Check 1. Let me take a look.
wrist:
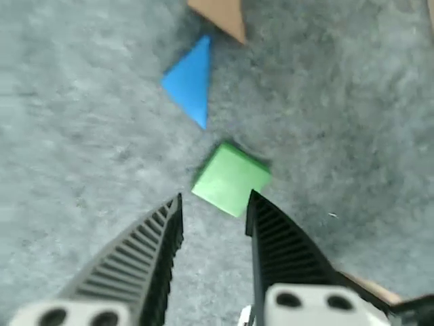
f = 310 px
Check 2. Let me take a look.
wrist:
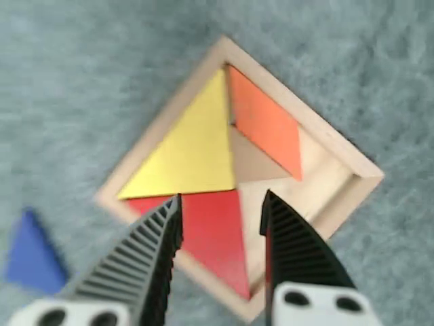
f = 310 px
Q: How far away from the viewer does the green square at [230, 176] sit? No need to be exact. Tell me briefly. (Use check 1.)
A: It's 182 mm away.
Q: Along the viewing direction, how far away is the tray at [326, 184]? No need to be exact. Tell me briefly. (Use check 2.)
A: Roughly 184 mm from the viewpoint.
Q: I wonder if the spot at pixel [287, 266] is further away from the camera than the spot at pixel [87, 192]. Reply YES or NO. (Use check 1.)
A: NO
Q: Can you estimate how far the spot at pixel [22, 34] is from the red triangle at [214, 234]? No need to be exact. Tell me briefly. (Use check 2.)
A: Estimated: 166 mm.
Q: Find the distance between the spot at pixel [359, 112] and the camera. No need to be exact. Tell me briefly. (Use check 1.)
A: The depth is 176 mm.
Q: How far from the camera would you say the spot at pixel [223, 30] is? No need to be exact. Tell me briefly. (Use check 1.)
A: Close to 165 mm.
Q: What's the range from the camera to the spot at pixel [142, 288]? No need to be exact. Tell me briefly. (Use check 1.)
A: 81 mm, roughly.
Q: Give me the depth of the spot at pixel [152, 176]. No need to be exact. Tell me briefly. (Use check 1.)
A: Roughly 193 mm.
